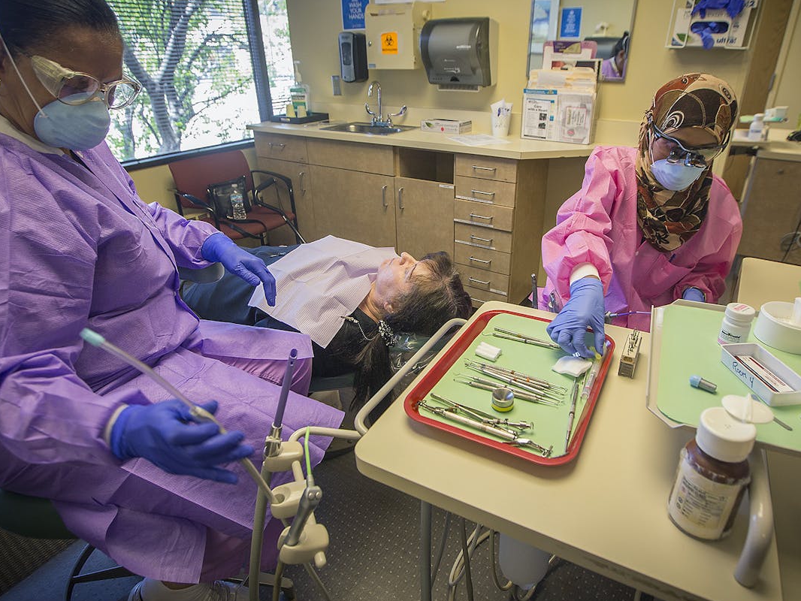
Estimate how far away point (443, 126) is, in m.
3.041
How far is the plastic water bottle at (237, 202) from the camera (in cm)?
310.0
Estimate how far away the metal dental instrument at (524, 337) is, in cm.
107.0
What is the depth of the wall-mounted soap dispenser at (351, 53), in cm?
326.2
